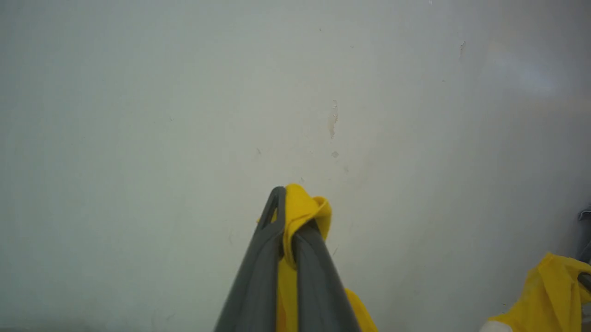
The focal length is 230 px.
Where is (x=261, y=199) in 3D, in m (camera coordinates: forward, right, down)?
(0.534, -0.078, 0.095)

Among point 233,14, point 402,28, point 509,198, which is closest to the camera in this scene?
point 233,14

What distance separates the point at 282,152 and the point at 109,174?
371mm

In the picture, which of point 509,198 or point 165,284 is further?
point 509,198

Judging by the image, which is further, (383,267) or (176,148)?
(383,267)

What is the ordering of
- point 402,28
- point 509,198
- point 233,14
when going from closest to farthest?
point 233,14
point 402,28
point 509,198

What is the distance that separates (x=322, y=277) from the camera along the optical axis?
0.196 ft

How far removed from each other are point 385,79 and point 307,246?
0.579 meters

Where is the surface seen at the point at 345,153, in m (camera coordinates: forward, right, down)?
(0.564, 0.126, -0.014)

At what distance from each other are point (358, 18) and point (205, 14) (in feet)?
1.127

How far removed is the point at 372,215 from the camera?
58.6 centimetres

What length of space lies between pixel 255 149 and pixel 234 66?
7.33 inches

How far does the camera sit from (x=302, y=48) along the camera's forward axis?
0.516m

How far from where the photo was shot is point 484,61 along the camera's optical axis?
0.602m

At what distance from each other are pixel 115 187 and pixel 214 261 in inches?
10.52

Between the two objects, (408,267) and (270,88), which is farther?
(408,267)

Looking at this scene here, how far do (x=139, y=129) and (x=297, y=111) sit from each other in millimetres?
339

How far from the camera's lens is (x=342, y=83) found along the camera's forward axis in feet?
1.773

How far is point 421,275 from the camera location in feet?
2.042

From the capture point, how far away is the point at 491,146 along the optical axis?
0.628m

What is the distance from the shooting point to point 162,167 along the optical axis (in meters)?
0.490

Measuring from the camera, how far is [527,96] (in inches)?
25.03

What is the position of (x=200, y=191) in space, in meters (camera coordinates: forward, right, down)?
(0.509, -0.209, 0.073)
